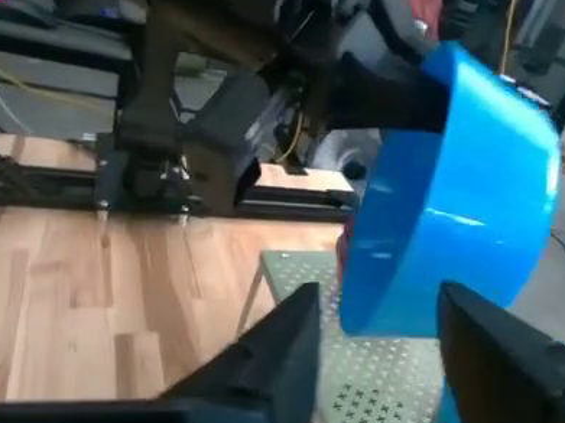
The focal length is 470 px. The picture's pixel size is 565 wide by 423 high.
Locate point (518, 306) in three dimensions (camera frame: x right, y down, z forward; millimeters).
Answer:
(1200, 486, 2245)

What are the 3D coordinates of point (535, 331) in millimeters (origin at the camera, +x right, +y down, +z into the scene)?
(42, 20, 72)

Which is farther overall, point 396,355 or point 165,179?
point 165,179

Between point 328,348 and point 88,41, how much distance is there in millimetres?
859

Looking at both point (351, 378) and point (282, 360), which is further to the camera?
point (351, 378)

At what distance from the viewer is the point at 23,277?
559mm

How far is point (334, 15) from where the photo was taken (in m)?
0.192

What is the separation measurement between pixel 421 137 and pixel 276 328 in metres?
0.180

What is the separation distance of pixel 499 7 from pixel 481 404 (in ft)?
13.679

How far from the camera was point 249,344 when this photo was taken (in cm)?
7.4

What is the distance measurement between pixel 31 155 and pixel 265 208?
14.25 inches

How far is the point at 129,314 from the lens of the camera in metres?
0.555

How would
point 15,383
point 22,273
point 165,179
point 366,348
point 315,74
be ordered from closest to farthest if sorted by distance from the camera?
point 315,74, point 366,348, point 15,383, point 22,273, point 165,179

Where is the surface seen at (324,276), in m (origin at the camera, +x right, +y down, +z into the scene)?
(0.045, 0.067, 0.481)

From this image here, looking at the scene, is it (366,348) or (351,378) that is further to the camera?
(366,348)

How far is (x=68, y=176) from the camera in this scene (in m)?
0.710

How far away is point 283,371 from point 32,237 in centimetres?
63.2

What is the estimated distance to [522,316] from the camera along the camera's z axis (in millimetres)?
2181

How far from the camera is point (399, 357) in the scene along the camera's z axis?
41.1cm

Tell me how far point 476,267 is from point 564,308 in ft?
8.649

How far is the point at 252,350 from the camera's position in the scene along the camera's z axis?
0.071m

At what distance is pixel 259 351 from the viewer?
0.232ft

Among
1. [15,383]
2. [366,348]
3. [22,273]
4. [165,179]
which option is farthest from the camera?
[165,179]
